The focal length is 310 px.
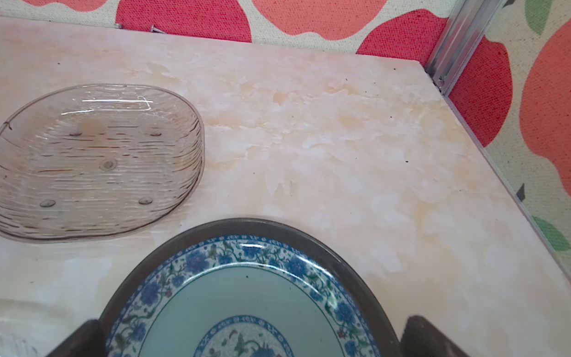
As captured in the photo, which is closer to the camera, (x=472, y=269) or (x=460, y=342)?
(x=460, y=342)

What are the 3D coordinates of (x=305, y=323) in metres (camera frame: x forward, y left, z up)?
(0.177, -0.010, -0.074)

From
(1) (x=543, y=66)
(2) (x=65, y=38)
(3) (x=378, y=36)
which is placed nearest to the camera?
(2) (x=65, y=38)

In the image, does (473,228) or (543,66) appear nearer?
(473,228)

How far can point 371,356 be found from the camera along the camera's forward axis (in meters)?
0.168

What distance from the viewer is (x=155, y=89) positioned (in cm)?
29.0

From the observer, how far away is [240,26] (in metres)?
0.404

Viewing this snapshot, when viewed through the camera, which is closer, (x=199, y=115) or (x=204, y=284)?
(x=204, y=284)

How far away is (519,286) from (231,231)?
0.197 meters

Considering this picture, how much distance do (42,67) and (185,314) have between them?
0.285 metres

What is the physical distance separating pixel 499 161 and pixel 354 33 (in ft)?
0.750

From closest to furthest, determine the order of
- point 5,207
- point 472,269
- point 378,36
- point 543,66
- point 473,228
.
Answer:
1. point 5,207
2. point 472,269
3. point 473,228
4. point 543,66
5. point 378,36

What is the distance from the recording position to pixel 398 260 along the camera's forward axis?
0.733ft

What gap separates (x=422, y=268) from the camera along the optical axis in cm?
22.4

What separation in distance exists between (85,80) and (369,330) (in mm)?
314

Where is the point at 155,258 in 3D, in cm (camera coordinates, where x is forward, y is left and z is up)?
(17.1, 7.4, -4.2)

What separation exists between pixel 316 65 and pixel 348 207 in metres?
0.201

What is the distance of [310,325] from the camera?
176 millimetres

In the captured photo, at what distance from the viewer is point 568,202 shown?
13.08 inches

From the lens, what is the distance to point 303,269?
0.190m

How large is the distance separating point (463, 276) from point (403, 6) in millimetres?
311

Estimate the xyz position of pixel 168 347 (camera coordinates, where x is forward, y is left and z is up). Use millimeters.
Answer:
(153, 59, -79)

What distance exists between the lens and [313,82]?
353 mm
